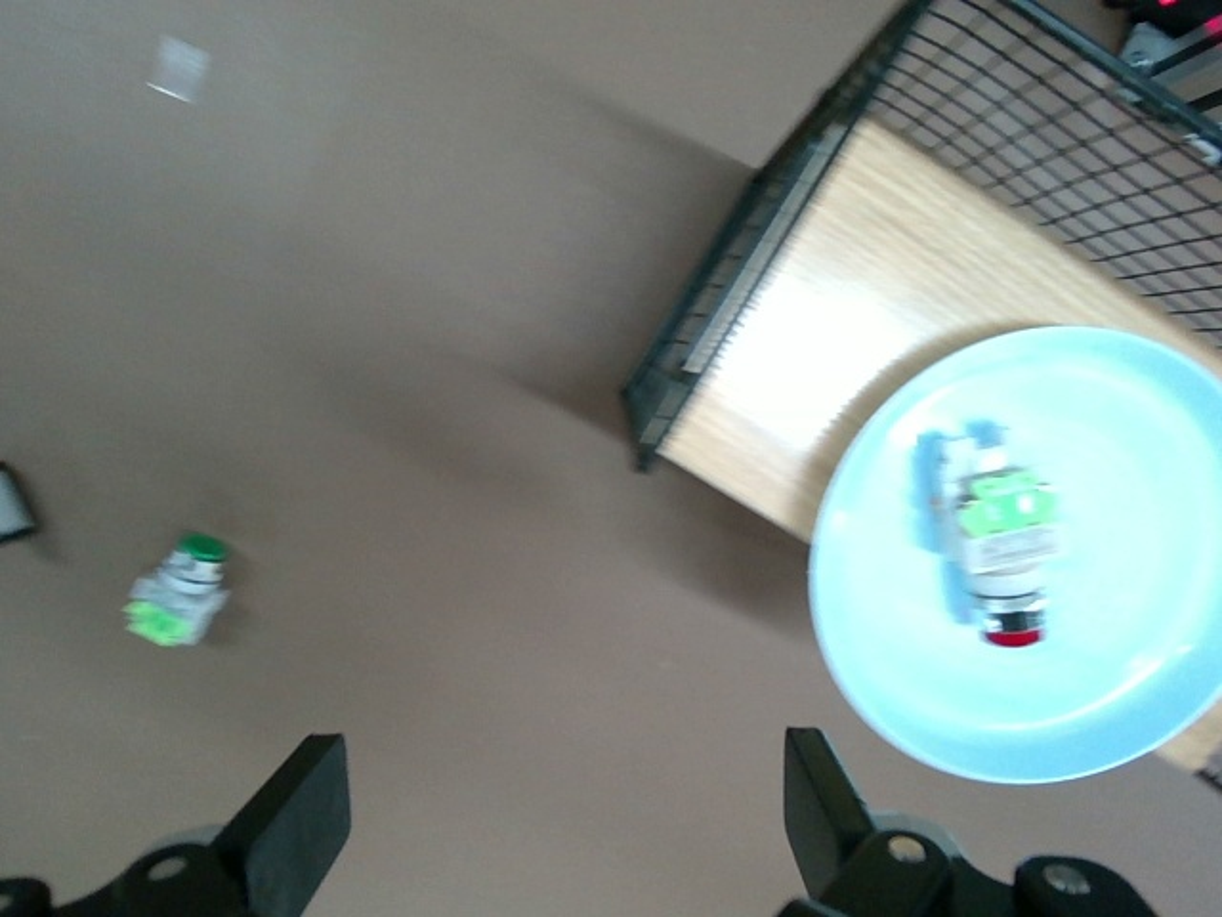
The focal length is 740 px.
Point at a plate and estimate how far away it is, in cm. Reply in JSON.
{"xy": [1127, 660], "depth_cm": 31.0}
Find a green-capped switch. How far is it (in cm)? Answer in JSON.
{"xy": [178, 591], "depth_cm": 44.5}
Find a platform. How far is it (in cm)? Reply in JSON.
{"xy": [860, 325], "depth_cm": 28.8}
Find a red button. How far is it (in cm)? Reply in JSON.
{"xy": [997, 545], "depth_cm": 27.2}
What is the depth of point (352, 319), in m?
0.443
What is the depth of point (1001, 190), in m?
0.435
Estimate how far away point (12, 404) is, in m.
0.451
